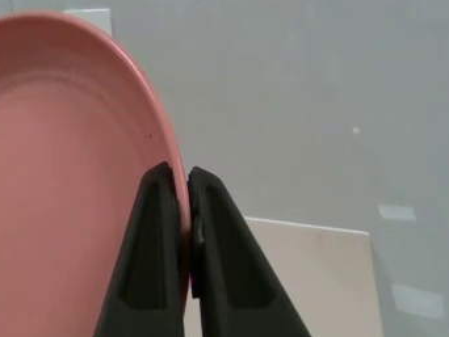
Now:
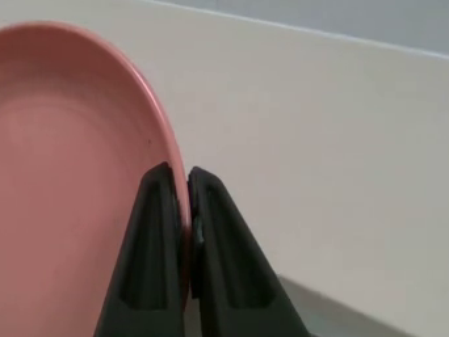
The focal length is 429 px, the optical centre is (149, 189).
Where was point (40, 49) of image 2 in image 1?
moved
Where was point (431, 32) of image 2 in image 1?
hidden
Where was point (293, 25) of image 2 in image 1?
hidden
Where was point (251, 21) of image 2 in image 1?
hidden
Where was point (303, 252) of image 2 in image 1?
out of view
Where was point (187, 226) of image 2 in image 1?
on the gripper
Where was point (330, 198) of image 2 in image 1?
out of view
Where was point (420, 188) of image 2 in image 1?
out of view
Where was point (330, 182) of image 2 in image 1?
out of view
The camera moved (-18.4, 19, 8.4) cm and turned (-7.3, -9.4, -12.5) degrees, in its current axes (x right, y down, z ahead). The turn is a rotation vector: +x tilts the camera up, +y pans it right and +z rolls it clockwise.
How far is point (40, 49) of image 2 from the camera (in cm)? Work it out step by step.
Match in image 1: it moved, so can't triangulate
Estimated depth ≈ 15.4 cm
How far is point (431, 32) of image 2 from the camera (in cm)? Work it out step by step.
Match in image 1: hidden, so can't triangulate
Estimated depth ≈ 64.3 cm
